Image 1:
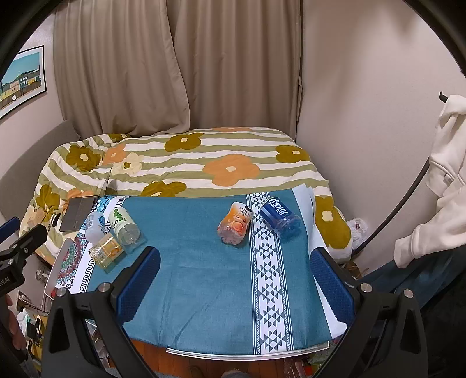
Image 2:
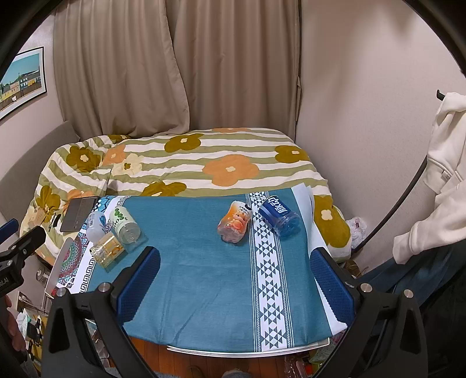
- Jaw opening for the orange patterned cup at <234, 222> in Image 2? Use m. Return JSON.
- {"estimate_m": 0.056}
